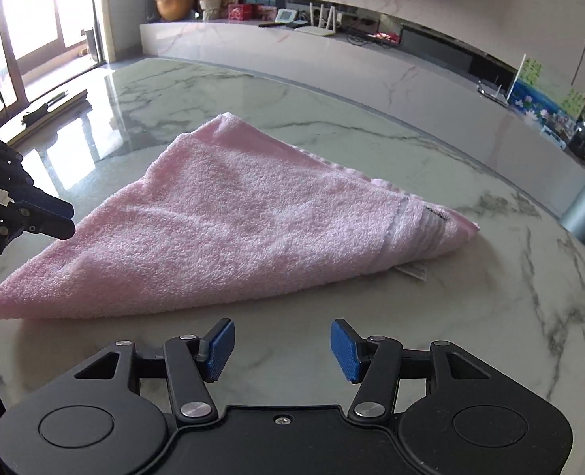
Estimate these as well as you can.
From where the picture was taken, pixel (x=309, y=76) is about 133.2 centimetres away.
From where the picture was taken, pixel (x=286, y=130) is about 35.3 centimetres away.
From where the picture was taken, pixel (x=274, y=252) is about 19.9 centimetres away.
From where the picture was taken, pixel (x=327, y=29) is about 124.6 centimetres away.
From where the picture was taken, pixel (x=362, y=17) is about 117.0 centimetres away.
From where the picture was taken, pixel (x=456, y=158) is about 36.2 centimetres away.
